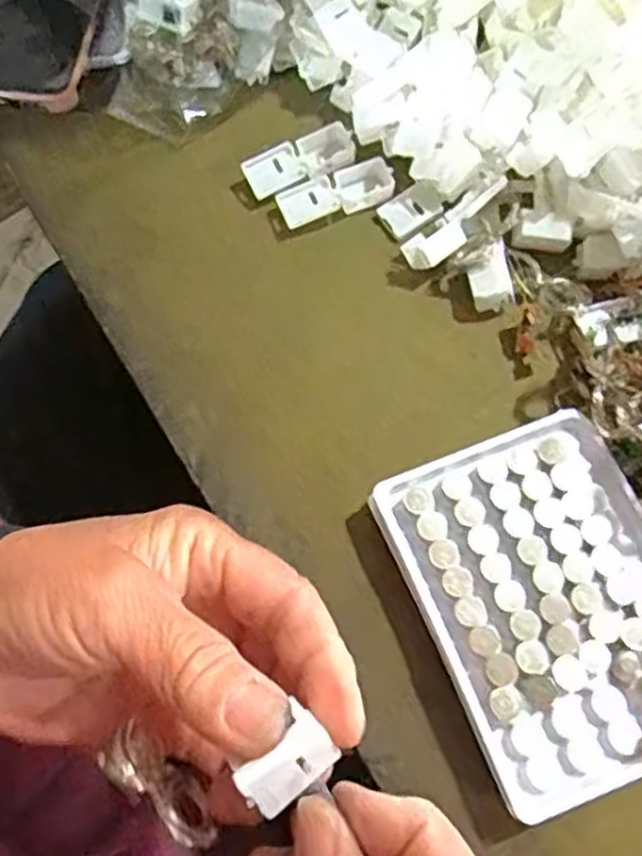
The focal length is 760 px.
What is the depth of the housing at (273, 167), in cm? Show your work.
Edges: (247, 183), (299, 157)
Physical size ≈ 2.8 cm
Size in the image = √((299 − 247)² + (183 − 157)²) = 58 px
Distance from the camera = focal length × physical size ÷ size in the image = 760 × 2.8 ÷ 58 = 36.7 cm
